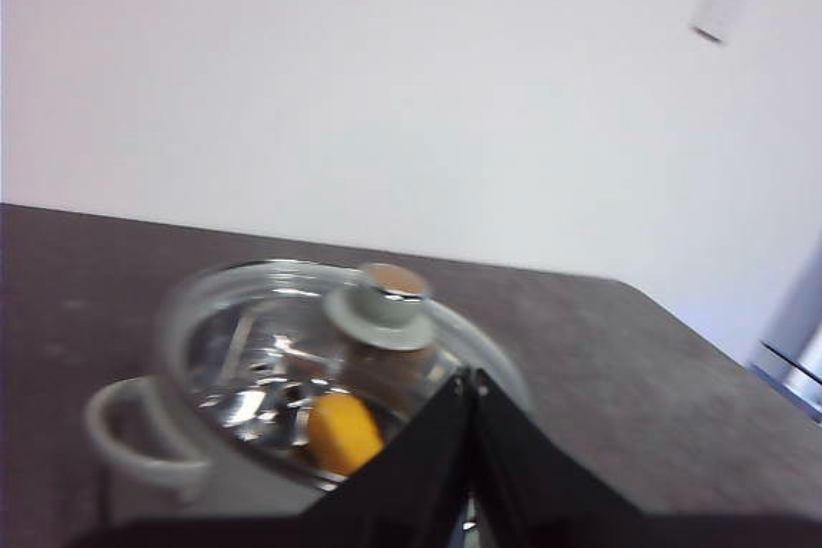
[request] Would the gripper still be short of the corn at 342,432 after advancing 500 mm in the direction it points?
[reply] No.
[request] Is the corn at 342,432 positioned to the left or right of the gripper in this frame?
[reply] Left.
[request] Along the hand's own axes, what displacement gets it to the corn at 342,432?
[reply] Left by 83 mm / down by 182 mm / forward by 242 mm.
